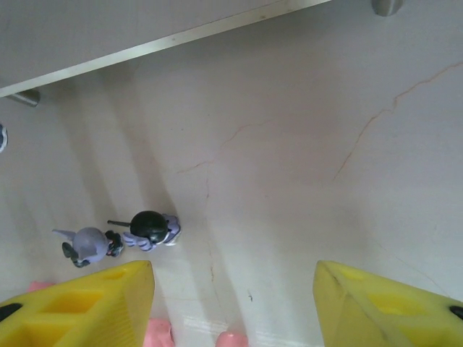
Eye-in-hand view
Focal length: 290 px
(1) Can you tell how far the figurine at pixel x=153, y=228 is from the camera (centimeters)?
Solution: 26 cm.
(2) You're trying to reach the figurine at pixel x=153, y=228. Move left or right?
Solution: Left.
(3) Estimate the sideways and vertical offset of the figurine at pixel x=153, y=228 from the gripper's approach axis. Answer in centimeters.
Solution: Left: 7 cm; down: 9 cm.
